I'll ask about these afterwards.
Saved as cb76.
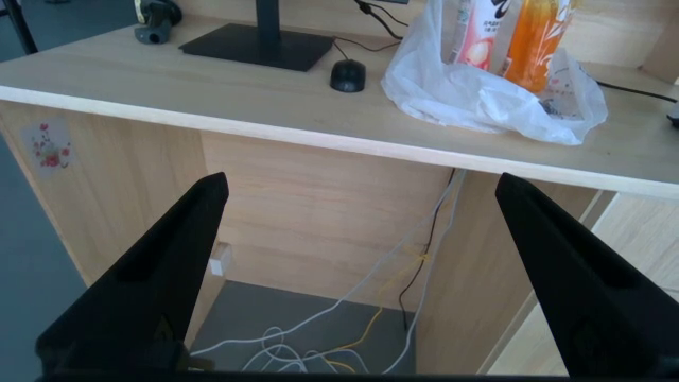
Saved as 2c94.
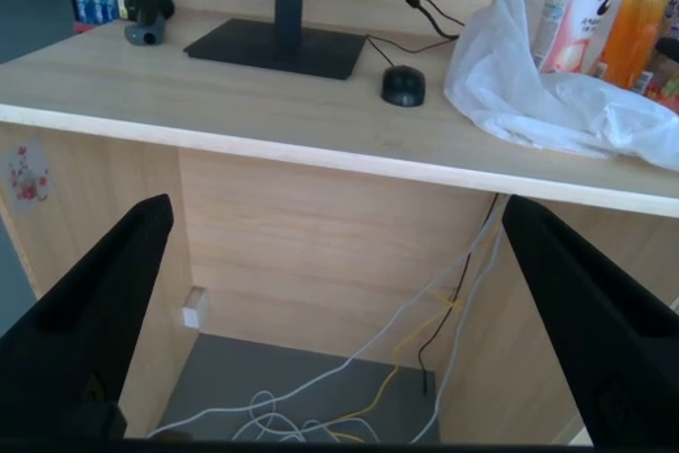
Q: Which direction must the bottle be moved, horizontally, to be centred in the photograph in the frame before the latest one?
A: Left
